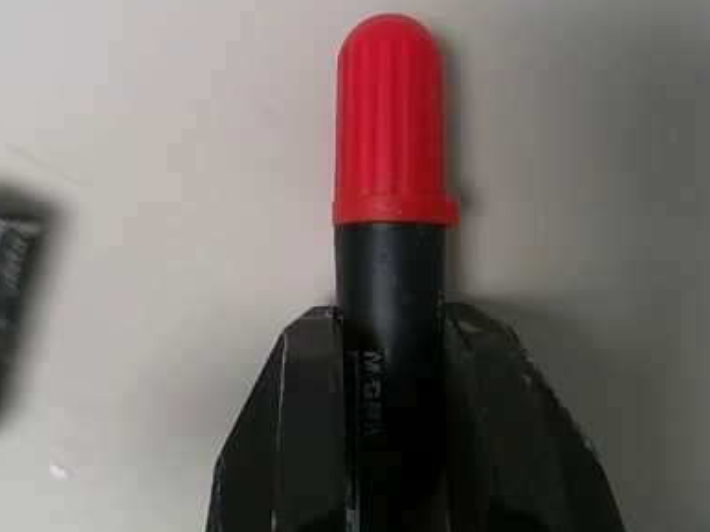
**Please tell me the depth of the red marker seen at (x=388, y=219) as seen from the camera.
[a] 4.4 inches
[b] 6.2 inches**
[a]

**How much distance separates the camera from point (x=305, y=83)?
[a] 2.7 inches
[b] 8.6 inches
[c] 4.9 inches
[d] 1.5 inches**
[c]

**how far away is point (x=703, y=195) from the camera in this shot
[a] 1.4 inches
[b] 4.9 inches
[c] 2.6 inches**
[b]

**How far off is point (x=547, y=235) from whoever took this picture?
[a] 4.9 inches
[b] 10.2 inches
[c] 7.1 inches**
[a]

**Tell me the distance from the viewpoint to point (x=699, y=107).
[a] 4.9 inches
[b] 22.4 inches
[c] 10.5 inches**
[a]

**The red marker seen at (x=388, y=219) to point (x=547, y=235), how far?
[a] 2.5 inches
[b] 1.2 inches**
[b]

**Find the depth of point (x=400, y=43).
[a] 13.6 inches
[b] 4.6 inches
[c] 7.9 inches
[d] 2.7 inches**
[b]

